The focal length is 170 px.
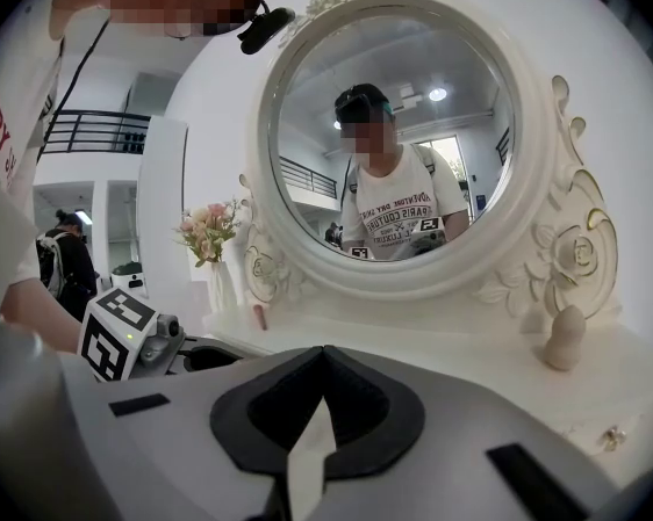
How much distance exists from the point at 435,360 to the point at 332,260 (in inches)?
7.80

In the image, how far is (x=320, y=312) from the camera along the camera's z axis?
0.312m

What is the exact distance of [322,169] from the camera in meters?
0.304

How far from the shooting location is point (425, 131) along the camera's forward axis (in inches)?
7.94

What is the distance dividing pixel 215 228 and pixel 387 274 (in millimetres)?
399

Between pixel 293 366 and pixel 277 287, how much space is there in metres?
0.300

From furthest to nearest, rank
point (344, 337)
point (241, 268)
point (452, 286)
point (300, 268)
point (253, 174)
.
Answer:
point (241, 268), point (253, 174), point (300, 268), point (344, 337), point (452, 286)

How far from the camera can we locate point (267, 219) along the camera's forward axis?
34.4 cm

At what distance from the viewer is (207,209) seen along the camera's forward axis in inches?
14.37

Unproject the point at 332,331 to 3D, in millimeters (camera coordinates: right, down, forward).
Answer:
(11, 115, 273)

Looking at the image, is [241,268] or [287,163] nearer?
[287,163]

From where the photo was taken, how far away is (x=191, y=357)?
0.156m

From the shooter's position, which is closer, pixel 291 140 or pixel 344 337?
pixel 344 337

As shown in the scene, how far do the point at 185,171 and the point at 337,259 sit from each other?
1137 millimetres

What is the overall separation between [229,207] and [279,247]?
210 millimetres

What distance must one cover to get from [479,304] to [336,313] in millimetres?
212

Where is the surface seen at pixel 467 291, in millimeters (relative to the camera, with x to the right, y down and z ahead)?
(171, 38, 179)

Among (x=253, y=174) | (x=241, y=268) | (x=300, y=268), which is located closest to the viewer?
(x=300, y=268)

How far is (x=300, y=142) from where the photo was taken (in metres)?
0.320

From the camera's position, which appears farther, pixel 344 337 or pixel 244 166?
pixel 244 166

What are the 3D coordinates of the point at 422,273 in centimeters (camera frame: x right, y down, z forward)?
(11.7, 1.6, 19.9)

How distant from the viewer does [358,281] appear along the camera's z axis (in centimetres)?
24.7

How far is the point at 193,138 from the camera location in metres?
0.716
